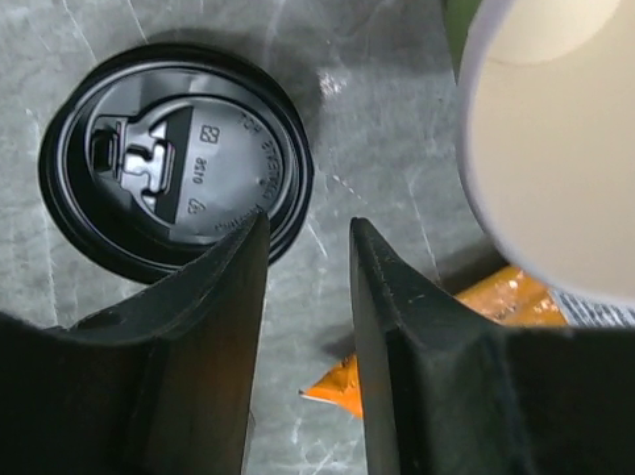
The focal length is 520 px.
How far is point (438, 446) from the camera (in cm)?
4.5
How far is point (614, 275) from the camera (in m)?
0.100
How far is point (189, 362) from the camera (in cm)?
6.4
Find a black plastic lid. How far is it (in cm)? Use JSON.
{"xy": [177, 141], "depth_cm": 18.4}
